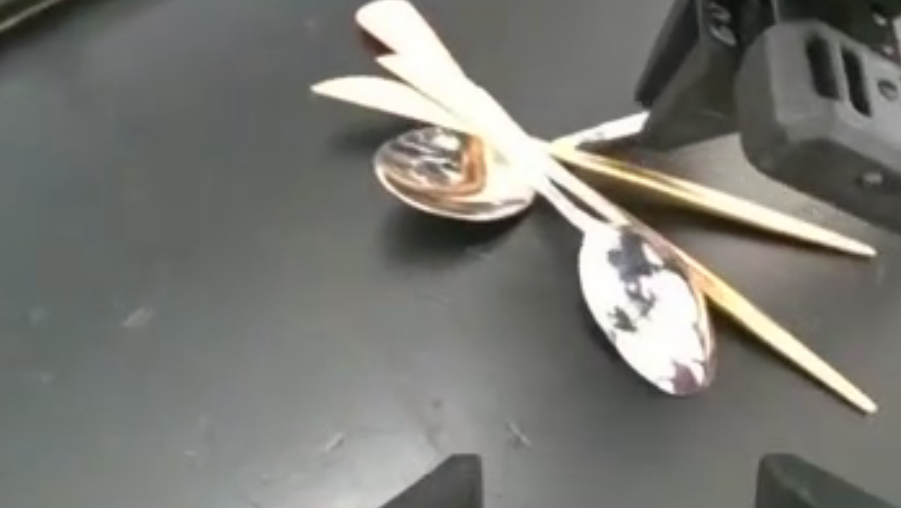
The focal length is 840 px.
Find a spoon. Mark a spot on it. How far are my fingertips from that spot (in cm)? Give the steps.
Where the fingertips would meet: at (624, 494), depth ≈ 11.0 cm
Spoon: at (645, 301), depth ≈ 29.7 cm
Forward = object depth - fingertip depth = 29.7 - 11.0 = 18.7 cm
Right of the fingertips ≈ 2.5 cm
Down from the fingertips ≈ -3.5 cm
Total distance = sqrt(forward^2 + right^2 + down^2) = sqrt(18.7^2 + 2.5^2 + (-3.5)^2) = 19.2 cm
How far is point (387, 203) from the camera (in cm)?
30.7
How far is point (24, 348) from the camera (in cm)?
26.5
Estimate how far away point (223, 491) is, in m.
0.257
